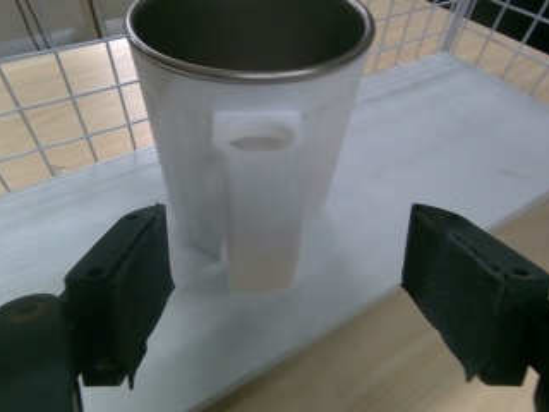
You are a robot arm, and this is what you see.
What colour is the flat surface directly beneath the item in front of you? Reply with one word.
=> White
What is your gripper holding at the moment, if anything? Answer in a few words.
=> Nothing, the jaws are open.
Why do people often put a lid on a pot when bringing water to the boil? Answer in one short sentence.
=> A lid keeps the heat in, so the water boils faster.
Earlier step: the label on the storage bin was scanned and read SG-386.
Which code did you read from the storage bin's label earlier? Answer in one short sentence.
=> The storage bin's label read SG-386.
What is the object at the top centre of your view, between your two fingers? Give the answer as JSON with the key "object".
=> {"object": "mug"}
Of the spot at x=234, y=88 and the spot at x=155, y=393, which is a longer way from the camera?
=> The spot at x=155, y=393
